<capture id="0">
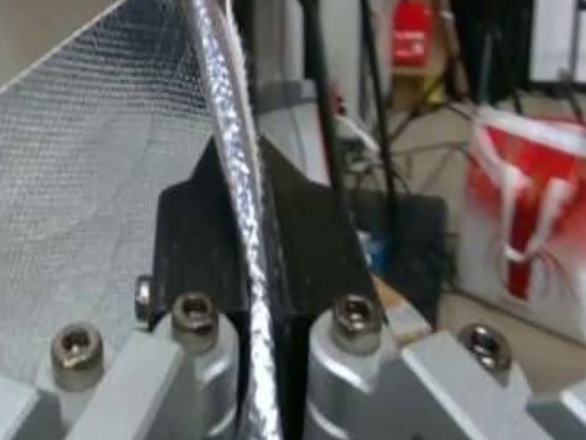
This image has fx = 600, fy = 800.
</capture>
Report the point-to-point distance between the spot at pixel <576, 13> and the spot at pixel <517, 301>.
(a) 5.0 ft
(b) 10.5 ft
a

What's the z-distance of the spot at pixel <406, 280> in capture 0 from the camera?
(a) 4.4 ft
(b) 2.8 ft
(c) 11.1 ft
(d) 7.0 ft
a

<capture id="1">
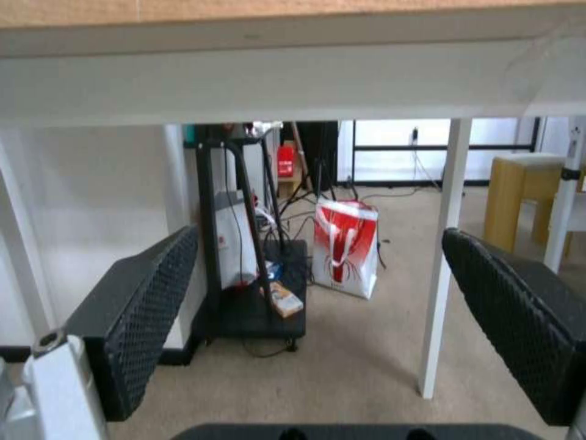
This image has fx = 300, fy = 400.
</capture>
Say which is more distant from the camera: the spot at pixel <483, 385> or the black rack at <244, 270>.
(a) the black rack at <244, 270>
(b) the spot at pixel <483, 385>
a

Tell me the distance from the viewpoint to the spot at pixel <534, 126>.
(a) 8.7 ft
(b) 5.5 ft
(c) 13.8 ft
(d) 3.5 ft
a

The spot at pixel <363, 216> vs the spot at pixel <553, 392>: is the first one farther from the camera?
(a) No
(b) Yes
b

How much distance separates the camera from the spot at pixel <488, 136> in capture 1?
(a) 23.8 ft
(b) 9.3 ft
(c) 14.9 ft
b

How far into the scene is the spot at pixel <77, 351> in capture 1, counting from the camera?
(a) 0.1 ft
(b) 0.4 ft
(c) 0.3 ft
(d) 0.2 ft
d

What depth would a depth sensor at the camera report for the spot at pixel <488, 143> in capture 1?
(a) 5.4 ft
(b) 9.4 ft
b

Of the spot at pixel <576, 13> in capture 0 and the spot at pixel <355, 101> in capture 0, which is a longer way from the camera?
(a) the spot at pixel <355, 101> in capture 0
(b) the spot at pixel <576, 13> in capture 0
b

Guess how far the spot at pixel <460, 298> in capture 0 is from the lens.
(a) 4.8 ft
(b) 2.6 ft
a

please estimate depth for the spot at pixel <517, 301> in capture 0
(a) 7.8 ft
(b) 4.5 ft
b

